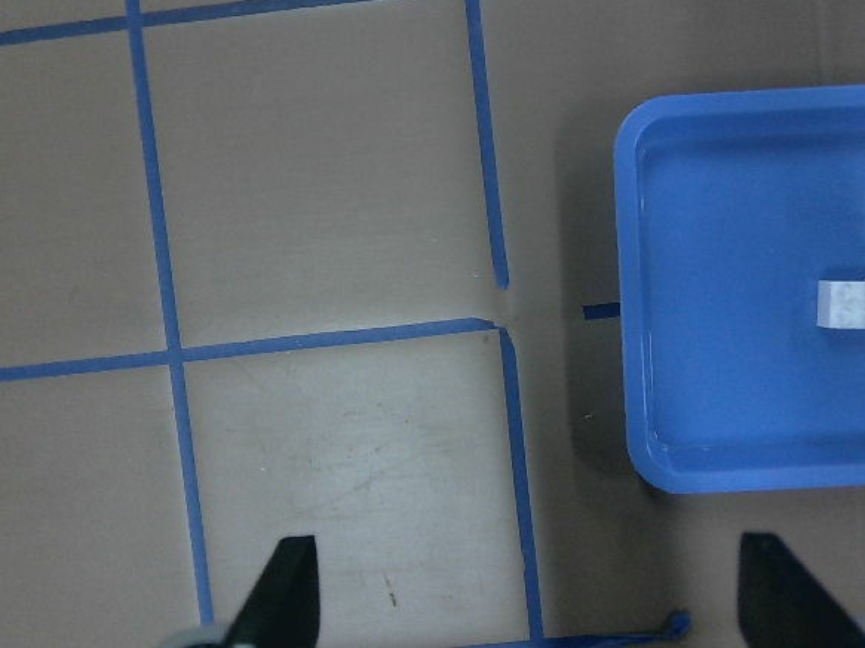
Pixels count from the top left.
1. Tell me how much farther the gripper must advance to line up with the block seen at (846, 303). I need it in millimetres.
Roughly 308 millimetres.
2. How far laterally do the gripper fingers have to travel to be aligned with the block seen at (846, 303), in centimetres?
It comes to 23.7 centimetres right.
